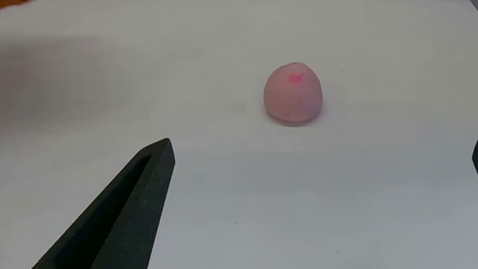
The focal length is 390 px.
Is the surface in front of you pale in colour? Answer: Yes, it's whitish.
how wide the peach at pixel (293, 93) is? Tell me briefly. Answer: Close to 58 mm.
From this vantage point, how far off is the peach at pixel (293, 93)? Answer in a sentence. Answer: It's roughly 372 mm from the lens.
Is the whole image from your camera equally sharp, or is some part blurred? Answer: Some of it is blurred, most clearly a soft reddish smudge at the upper left.
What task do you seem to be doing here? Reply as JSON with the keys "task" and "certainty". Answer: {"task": "possibly reaching for or releasing a small object on a pale surface", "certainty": "low"}
